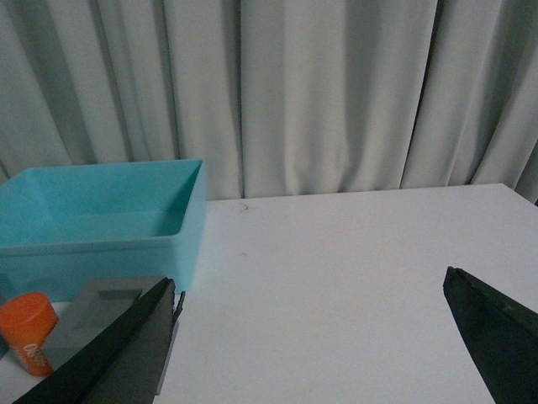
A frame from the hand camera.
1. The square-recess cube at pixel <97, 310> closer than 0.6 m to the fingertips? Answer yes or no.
Yes
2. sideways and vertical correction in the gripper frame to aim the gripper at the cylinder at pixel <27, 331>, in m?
It's 0.249 m left and 0.203 m down.
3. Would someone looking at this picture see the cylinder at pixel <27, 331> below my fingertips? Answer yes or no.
Yes.
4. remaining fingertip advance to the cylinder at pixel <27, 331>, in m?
0.146 m or so.
